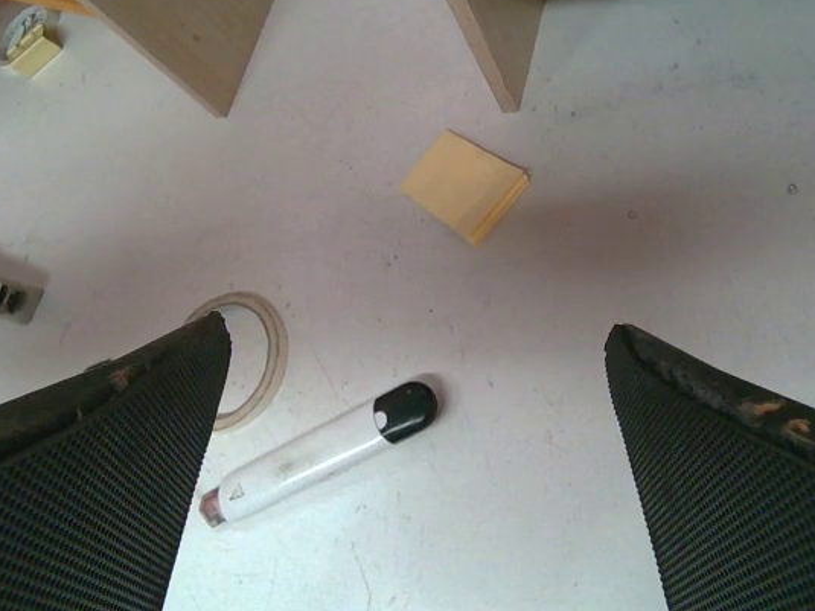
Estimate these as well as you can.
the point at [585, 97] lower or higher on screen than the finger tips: Higher.
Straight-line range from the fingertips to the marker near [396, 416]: 184 mm.
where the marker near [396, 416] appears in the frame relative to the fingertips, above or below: Below.
